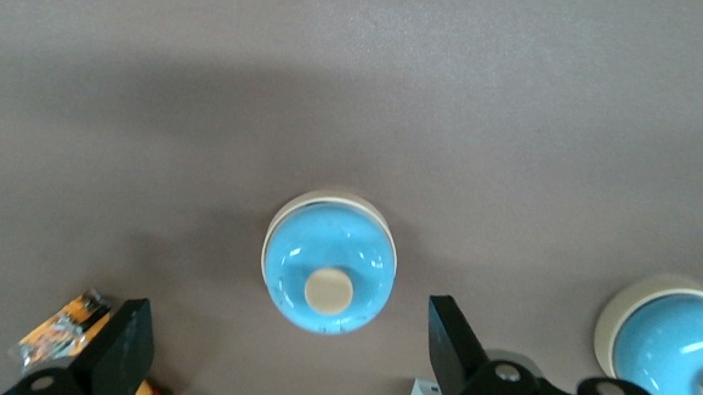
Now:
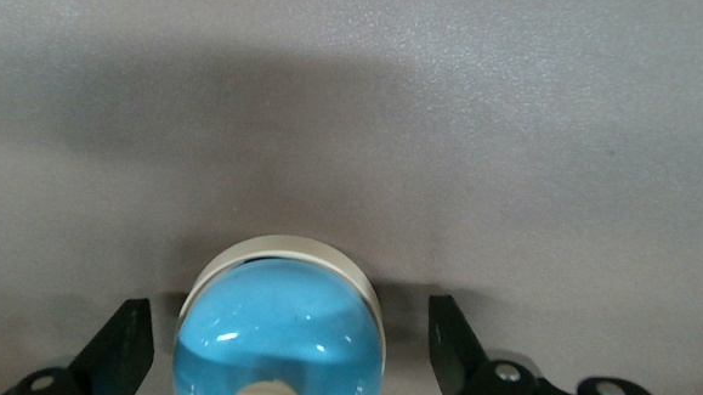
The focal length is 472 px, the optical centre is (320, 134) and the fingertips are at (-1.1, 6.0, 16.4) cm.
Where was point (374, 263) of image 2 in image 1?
[389, 208]
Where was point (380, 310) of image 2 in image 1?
[393, 237]
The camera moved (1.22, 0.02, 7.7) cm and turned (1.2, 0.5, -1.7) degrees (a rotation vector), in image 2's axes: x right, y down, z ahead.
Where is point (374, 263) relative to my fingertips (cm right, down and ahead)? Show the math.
In image 1: (389, 208)
Lens distortion: small
Corrected for the turn = (389, 208) rotated by (-1.2, -0.5, 1.7) degrees = (383, 220)
Parallax in y = 220 − 263 = -43 px
Pixels from centre = 220 − 134 = 86 px
Depth = (focal length × move down − pixels from centre × move ahead) / parallax = (472 × 0.02 − 86 × 7.7) / (-43) = (9.44 − 662.2) / (-43) = -652.76 / (-43) = 15.2 cm
Right of the camera = (x − centre x) × depth / focal length = (374 − 320) × 15.2 / 472 = 1.7 cm
Down from the camera = (y − centre y) × depth / focal length = (263 − 134) × 15.2 / 472 = 4.2 cm
Offset = (right, down, depth) − fingertips = (1.7, 4.2, 15.2) − (-1.1, 6.0, 16.4) = (2.8, -1.8, -1.2) cm
If I closed now, would that point be between the fingertips? no
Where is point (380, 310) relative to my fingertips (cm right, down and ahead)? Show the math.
In image 1: (393, 237)
Lens distortion: small
Corrected for the turn = (393, 237) rotated by (-1.2, -0.5, 1.7) degrees = (386, 249)
Parallax in y = 249 − 310 = -61 px
Pixels from centre = 249 − 134 = 115 px
Depth = (focal length × move down − pixels from centre × move ahead) / parallax = (472 × 0.02 − 115 × 7.7) / (-61) = (9.44 − 885.5) / (-61) = -876.06 / (-61) = 14.4 cm
Right of the camera = (x − centre x) × depth / focal length = (380 − 320) × 14.4 / 472 = 1.8 cm
Down from the camera = (y − centre y) × depth / focal length = (310 − 134) × 14.4 / 472 = 5.4 cm
Offset = (right, down, depth) − fingertips = (1.8, 5.4, 14.4) − (-1.1, 6.0, 16.4) = (2.9, -0.6, -2.0) cm
If I closed now, would that point be between the fingertips? maybe
